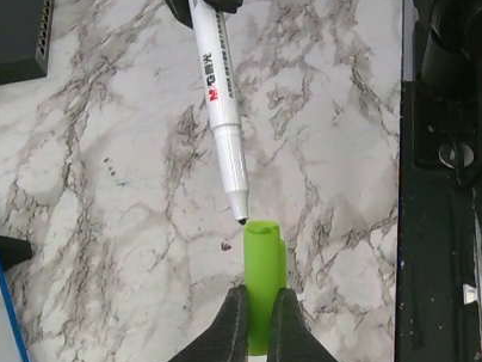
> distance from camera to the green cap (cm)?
13.9 centimetres.
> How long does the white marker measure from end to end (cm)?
7.0 centimetres.
